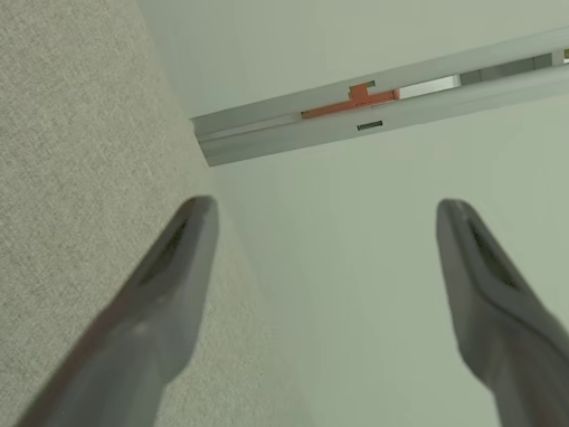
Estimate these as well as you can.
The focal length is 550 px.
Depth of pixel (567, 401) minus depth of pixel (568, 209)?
roughly -28.5 inches
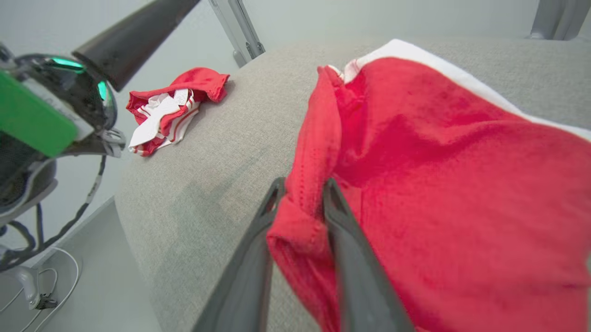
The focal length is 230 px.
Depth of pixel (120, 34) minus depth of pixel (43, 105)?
roughly 0.9 inches
